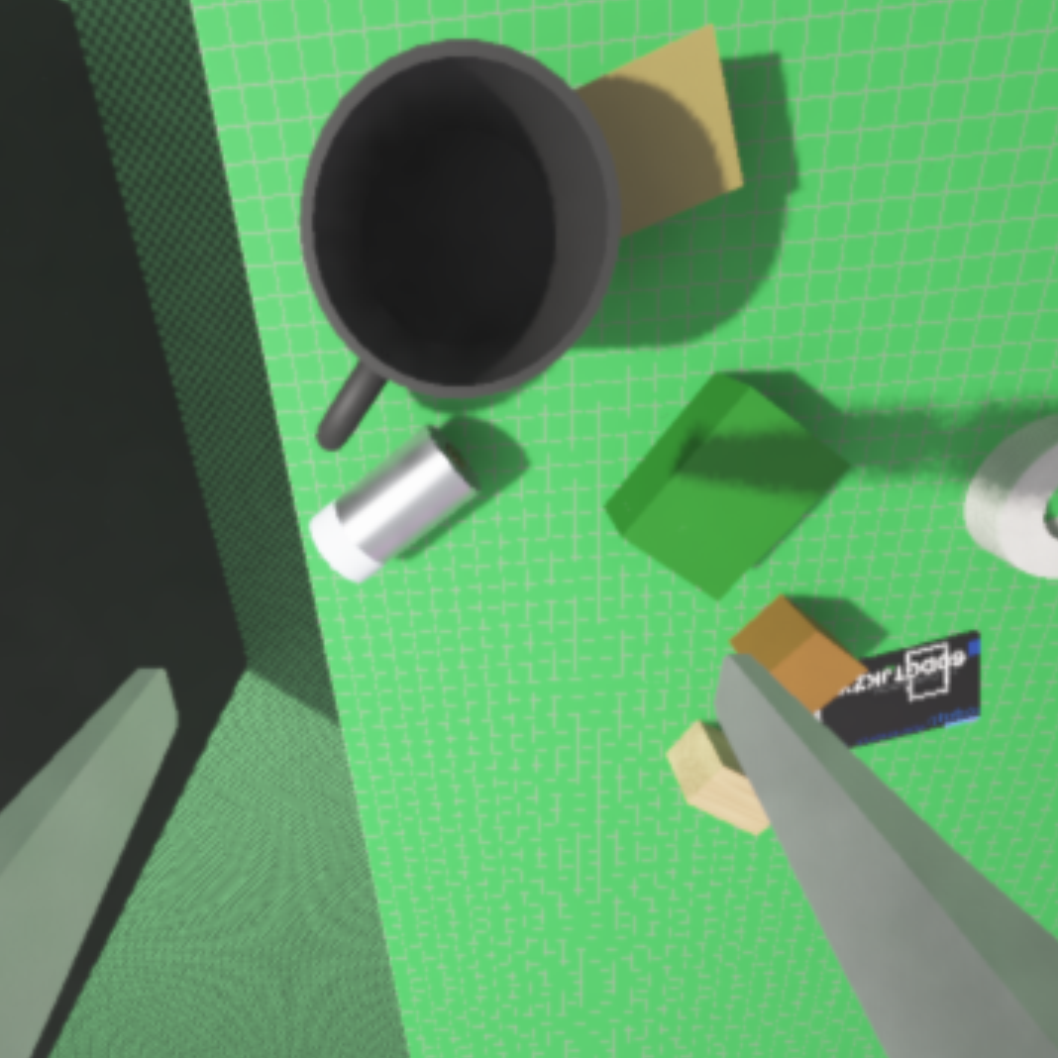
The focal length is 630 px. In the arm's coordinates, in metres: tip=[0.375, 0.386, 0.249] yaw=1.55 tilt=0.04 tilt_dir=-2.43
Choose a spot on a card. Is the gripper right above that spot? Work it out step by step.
Card: pixel (910, 690)
Where the gripper would land: (450, 428)
Gap right in the picture ≈ 0.219 m
Gap up in the picture ≈ -0.130 m
Picture right, in the arm's axes = (cos(yaw), sin(yaw)) = (cos(1.55), sin(1.55)) = (0.021, 1.000)
Picture up, in the arm's axes = (-sin(yaw), cos(yaw)) = (-1.000, 0.021)
Move = gap right × picture right + gap up × picture up = 0.219 × (0.021, 1.000) + (-0.130) × (-1.000, 0.021) = (0.135, 0.216) m
Goal = tip + move = (0.375, 0.386) + (0.135, 0.216) = (0.510, 0.602) m
Distance to move = √(0.135² + 0.216²) = 0.255 m
Lined up (within 0.02 m)? 0.255 ≥ 0.02, so no
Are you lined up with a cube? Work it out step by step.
Cube: pixel (797, 652)
Where the gripper would land: (450, 428)
Gap right in the picture ≈ 0.141 m
Gap up in the picture ≈ -0.087 m
Picture right, in the arm's axes = (cos(yaw), sin(yaw)) = (cos(1.55), sin(1.55)) = (0.021, 1.000)
Picture up, in the arm's axes = (-sin(yaw), cos(yaw)) = (-1.000, 0.021)
Move = gap right × picture right + gap up × picture up = 0.141 × (0.021, 1.000) + (-0.087) × (-1.000, 0.021) = (0.090, 0.139) m
Goal = tip + move = (0.375, 0.386) + (0.090, 0.139) = (0.465, 0.525) m
Distance to move = √(0.090² + 0.139²) = 0.166 m
Lined up (within 0.02 m)? 0.166 ≥ 0.02, so no
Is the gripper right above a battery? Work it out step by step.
Battery: pixel (393, 503)
Where the gripper would land: (450, 428)
Gap right in the picture ≈ -0.021 m
Gap up in the picture ≈ -0.019 m
Picture right, in the arm's axes = (cos(yaw), sin(yaw)) = (cos(1.55), sin(1.55)) = (0.021, 1.000)
Picture up, in the arm's axes = (-sin(yaw), cos(yaw)) = (-1.000, 0.021)
Move = gap right × picture right + gap up × picture up = -0.021 × (0.021, 1.000) + (-0.019) × (-1.000, 0.021) = (0.019, -0.021) m
Goal = tip + move = (0.375, 0.386) + (0.019, -0.021) = (0.394, 0.365) m
Distance to move = √(0.019² + (-0.021)²) = 0.028 m
Lined up (within 0.02 m)? 0.028 ≥ 0.02, so no
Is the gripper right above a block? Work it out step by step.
Block: pixel (723, 485)
Where the gripper would land: (450, 428)
Gap right in the picture ≈ 0.099 m
Gap up in the picture ≈ -0.014 m
Picture right, in the arm's axes = (cos(yaw), sin(yaw)) = (cos(1.55), sin(1.55)) = (0.021, 1.000)
Picture up, in the arm's axes = (-sin(yaw), cos(yaw)) = (-1.000, 0.021)
Move = gap right × picture right + gap up × picture up = 0.099 × (0.021, 1.000) + (-0.014) × (-1.000, 0.021) = (0.016, 0.099) m
Goal = tip + move = (0.375, 0.386) + (0.016, 0.099) = (0.391, 0.485) m
Distance to move = √(0.016² + 0.099²) = 0.100 m
Lined up (within 0.02 m)? 0.100 ≥ 0.02, so no
